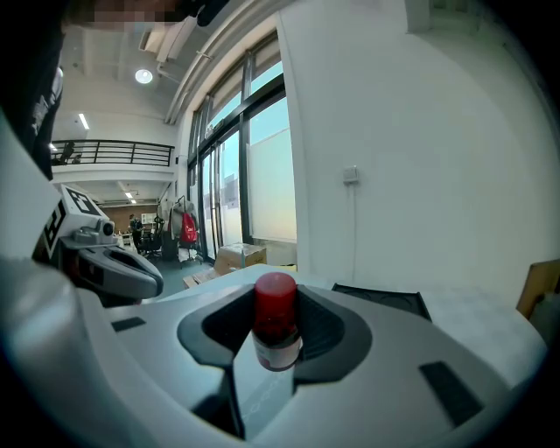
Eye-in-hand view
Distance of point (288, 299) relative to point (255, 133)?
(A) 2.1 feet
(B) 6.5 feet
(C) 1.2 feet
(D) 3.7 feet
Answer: B
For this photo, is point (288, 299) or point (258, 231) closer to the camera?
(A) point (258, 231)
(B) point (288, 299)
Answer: B
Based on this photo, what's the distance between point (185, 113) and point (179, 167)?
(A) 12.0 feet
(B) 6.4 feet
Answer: B
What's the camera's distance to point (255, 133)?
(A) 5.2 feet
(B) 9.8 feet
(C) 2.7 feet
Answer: A
